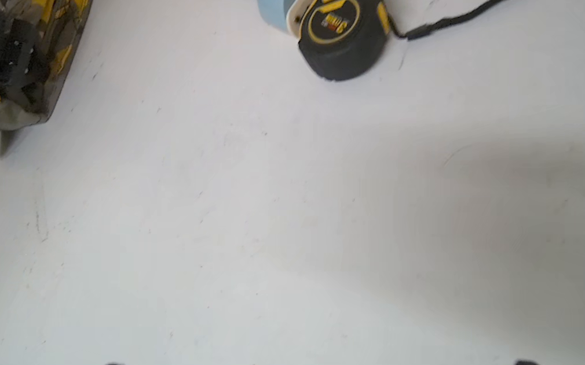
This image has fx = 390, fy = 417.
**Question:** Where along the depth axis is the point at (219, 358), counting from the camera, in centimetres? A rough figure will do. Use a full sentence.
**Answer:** From the viewpoint of this photo, the point at (219, 358) is 26 centimetres away.

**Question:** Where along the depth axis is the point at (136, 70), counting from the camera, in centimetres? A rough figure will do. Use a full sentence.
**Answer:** From the viewpoint of this photo, the point at (136, 70) is 41 centimetres away.

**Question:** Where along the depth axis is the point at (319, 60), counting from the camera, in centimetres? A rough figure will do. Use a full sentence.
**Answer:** From the viewpoint of this photo, the point at (319, 60) is 26 centimetres away.

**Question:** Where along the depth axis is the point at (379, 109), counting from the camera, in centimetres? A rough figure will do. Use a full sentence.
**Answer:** From the viewpoint of this photo, the point at (379, 109) is 26 centimetres away.

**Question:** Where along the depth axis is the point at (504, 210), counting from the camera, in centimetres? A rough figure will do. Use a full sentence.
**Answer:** From the viewpoint of this photo, the point at (504, 210) is 21 centimetres away.

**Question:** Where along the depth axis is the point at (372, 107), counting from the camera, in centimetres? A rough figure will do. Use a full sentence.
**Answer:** From the viewpoint of this photo, the point at (372, 107) is 27 centimetres away.

